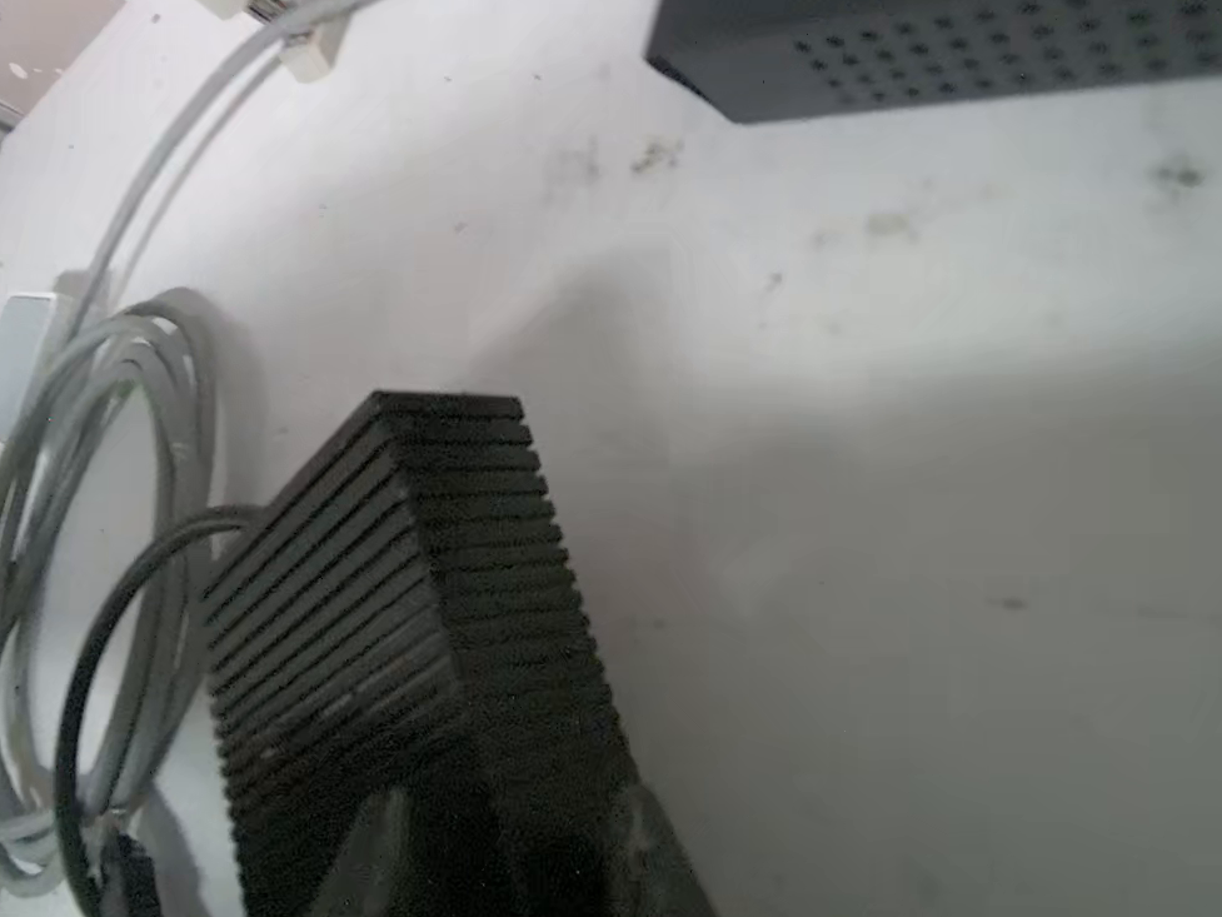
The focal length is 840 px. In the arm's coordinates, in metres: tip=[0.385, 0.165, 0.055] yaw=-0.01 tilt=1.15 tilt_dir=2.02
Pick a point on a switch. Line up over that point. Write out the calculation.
Switch: pixel (387, 601)
Going straight down, the gripper lands at: (497, 831)
Error right in the picture: about -0.010 m
Error up in the picture: about 0.024 m
Picture right, in the arm's axes = (cos(yaw), sin(yaw)) = (cos(-0.01), sin(-0.01)) = (1.000, -0.010)
Picture up, in the arm's axes = (-sin(yaw), cos(yaw)) = (0.010, 1.000)
Move = error right * picture right + error up * picture up = -0.010 * (1.000, -0.010) + 0.024 * (0.010, 1.000) = (-0.010, 0.024) m
Goal = tip + move = (0.385, 0.165) + (-0.010, 0.024) = (0.375, 0.189) m
Length of the move = sqrt((-0.010)^2 + 0.024^2) = 0.026 m
Lined up before the move (within 0.02 m)? 0.026 >= 0.02, so no
